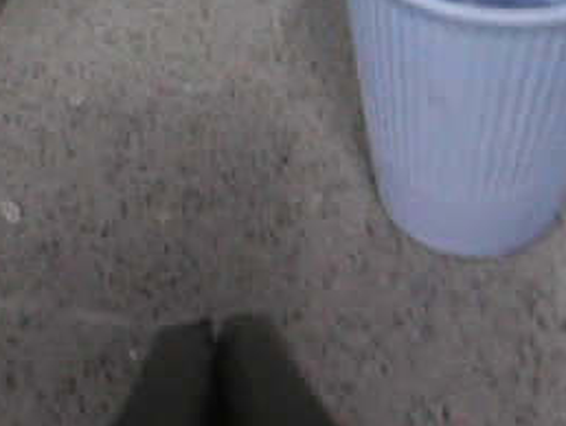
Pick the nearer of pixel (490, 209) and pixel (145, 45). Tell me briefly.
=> Going with pixel (490, 209).
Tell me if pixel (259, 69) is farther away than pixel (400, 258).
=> Yep
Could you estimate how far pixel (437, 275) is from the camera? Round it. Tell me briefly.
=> Estimated at 0.33 m.
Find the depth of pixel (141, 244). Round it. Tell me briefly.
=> Pixel (141, 244) sits about 0.34 m away.
